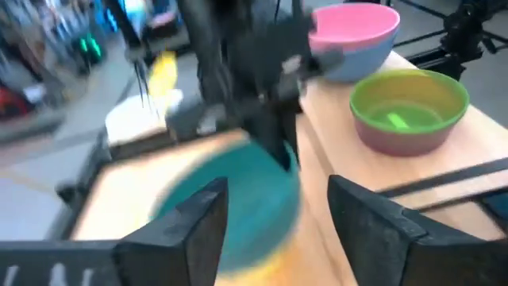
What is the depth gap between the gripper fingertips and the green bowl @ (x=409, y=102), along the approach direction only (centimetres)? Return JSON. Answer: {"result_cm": 23.2}
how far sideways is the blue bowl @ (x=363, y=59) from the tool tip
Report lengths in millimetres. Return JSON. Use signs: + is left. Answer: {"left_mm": -145}
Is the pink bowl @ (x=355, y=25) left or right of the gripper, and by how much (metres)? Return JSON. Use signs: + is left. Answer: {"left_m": -0.162}
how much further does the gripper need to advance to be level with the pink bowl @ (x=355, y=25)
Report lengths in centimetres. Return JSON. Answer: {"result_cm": 39.6}
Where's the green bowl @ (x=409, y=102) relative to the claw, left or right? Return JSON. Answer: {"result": "right"}
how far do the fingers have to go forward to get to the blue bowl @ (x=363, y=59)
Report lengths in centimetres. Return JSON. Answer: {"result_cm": 29.3}
